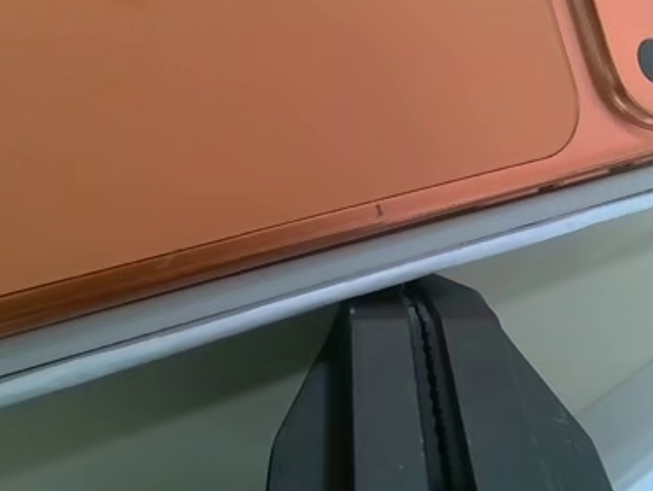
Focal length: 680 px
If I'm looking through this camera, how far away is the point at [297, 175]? 76 mm
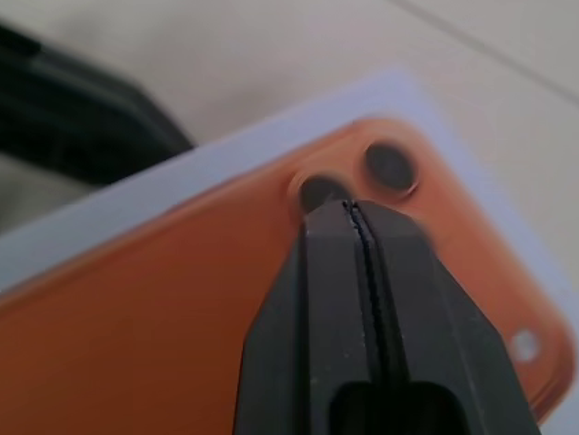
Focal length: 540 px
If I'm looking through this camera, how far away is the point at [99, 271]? 106 mm
